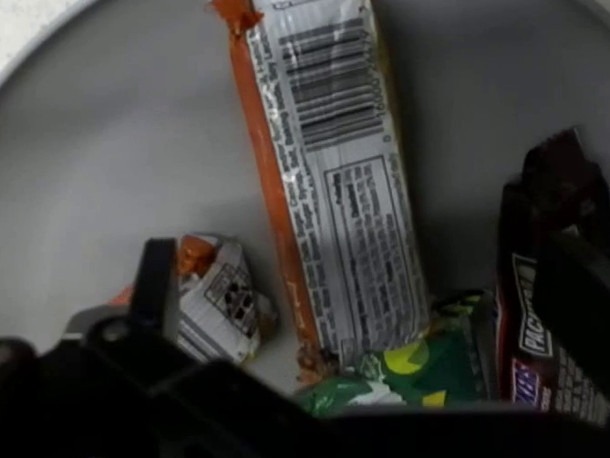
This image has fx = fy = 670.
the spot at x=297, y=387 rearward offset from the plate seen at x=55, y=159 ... 4 centimeters.
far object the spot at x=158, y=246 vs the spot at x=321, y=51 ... The spot at x=321, y=51.
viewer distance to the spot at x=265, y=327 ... 23 centimeters.
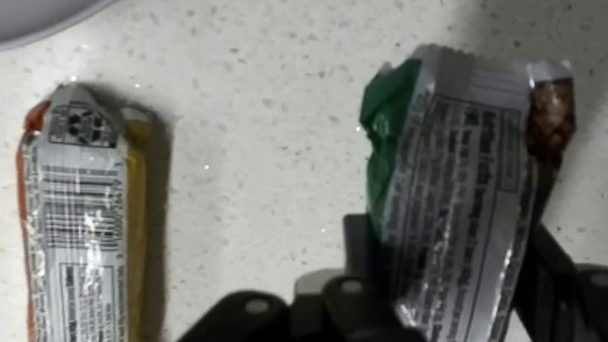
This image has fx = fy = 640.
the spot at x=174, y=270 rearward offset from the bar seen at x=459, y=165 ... 12 centimeters.
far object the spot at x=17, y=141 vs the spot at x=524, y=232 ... The spot at x=17, y=141.
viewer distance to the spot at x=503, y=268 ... 14 centimeters.
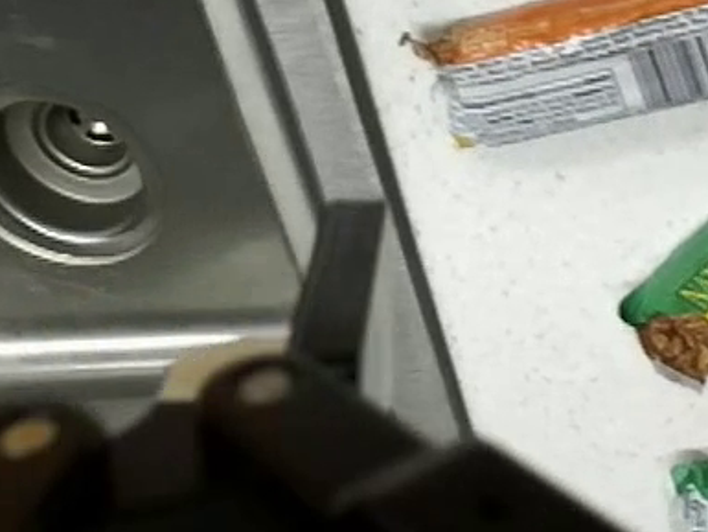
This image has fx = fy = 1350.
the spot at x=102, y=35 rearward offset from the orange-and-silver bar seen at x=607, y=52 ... 9 centimeters.
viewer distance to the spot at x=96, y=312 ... 60 centimeters.
